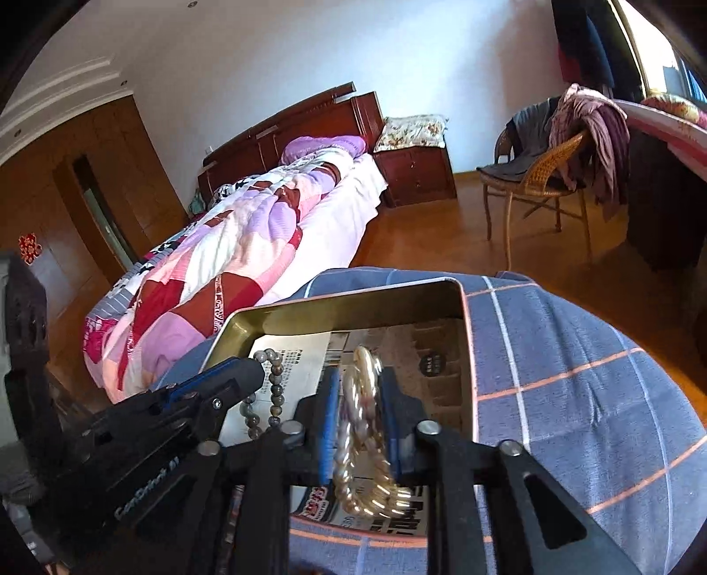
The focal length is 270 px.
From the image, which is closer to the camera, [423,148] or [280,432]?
[280,432]

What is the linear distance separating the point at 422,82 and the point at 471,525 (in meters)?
2.332

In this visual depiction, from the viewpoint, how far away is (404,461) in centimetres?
6.7

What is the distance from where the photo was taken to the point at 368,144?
176.7 centimetres

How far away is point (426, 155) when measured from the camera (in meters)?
1.617

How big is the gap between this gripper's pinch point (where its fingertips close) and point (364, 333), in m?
0.091

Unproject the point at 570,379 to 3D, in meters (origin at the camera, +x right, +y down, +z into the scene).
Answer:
(0.133, 0.047, 0.126)

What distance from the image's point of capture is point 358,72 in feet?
5.135

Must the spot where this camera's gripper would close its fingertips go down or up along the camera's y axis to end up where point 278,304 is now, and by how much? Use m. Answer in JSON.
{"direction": "up", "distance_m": 0.036}

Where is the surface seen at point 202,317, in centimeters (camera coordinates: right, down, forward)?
(-34.5, 2.9, 53.7)

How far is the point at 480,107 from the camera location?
152.3 cm

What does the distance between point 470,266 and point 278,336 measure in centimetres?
114.8

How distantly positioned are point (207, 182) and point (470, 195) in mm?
2540

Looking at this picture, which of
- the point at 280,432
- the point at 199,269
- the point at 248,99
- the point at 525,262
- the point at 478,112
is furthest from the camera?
the point at 248,99

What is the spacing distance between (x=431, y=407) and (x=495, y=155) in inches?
51.21

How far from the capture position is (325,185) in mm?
1187

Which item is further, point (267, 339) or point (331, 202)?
point (331, 202)

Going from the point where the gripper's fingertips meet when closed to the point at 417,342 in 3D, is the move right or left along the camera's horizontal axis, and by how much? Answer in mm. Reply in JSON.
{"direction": "right", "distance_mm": 43}

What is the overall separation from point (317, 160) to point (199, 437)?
1.586 m

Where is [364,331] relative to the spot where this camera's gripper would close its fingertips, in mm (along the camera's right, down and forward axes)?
(5, -15, 91)

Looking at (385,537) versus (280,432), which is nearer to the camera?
(280,432)

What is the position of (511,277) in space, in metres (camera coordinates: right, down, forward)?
(0.150, -0.027, 0.233)

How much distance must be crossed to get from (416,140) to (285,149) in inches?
39.17

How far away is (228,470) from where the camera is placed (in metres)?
0.062

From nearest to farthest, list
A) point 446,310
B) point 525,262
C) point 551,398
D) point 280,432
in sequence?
1. point 280,432
2. point 551,398
3. point 446,310
4. point 525,262

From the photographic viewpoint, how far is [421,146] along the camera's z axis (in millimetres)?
1584

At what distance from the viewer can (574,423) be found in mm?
107
